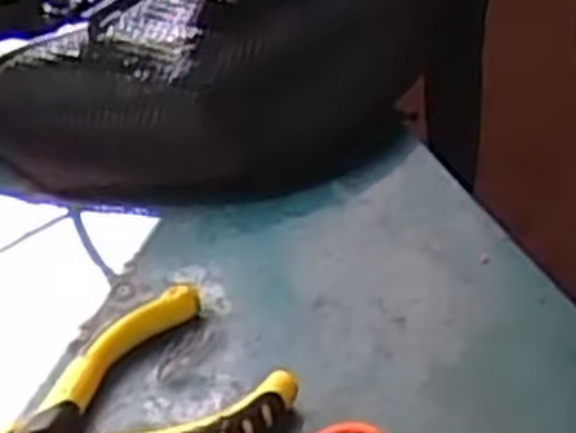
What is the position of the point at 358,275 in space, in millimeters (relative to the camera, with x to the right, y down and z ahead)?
(29, 24, 453)

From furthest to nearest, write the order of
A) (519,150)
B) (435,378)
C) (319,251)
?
(519,150) > (319,251) > (435,378)

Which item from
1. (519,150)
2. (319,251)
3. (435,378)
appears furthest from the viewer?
(519,150)

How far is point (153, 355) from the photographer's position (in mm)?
422

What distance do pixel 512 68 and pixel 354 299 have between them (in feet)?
1.92

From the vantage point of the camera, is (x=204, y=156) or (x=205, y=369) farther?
(x=204, y=156)

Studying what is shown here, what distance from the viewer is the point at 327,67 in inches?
20.41

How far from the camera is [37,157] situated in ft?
1.68

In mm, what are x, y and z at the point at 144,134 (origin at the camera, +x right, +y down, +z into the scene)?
(-67, -38, 504)

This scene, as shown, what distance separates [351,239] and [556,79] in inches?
23.15

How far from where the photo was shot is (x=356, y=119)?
0.53 metres

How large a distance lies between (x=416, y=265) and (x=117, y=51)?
6.64 inches

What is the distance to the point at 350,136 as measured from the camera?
1.727 ft

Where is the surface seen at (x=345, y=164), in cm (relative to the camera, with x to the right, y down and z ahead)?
(2.7, -2.5, 51.9)

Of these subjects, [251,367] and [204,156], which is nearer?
[251,367]

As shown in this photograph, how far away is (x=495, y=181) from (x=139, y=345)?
678 millimetres

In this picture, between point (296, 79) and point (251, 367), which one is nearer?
point (251, 367)

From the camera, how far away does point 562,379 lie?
40.2cm

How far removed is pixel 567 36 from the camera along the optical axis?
3.237ft

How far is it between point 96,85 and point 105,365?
14.8 cm

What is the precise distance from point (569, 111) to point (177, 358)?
693 mm

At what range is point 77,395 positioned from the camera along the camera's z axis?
0.39 metres

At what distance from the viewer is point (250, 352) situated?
16.67 inches
